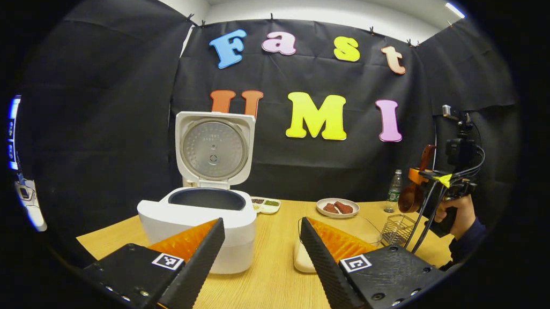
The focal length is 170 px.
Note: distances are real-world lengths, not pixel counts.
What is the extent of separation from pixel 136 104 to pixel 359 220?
127.3 centimetres

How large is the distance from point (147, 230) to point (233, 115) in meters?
0.375

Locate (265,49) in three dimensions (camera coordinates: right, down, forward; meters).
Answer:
(-0.061, -0.786, 0.932)

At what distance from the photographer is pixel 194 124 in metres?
0.421

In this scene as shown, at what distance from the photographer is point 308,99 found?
0.951 m

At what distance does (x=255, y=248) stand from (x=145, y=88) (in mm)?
1041

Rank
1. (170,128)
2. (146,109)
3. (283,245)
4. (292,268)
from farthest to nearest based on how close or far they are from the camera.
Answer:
(170,128)
(146,109)
(283,245)
(292,268)

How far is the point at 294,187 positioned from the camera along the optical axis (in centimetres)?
95.8

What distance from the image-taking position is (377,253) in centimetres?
7.0

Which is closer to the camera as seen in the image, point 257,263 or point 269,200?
point 257,263

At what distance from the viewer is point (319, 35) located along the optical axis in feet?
2.974

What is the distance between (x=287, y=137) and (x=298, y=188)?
0.340m

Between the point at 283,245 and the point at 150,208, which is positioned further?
the point at 283,245

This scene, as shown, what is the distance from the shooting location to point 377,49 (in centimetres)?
88.0

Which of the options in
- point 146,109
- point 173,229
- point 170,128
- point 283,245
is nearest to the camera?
point 173,229

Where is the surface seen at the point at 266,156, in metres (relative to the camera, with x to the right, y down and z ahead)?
(-0.047, 0.011, 0.962)

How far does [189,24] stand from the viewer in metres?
0.814

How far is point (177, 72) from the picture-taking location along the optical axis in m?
0.912

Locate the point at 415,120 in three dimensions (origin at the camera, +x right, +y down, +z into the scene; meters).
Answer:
(0.962, -0.245, 0.855)

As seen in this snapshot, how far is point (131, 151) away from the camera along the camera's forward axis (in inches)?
27.16

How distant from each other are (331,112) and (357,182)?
50.3 centimetres

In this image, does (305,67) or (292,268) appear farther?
(305,67)

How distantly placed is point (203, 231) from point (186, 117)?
39.2 cm
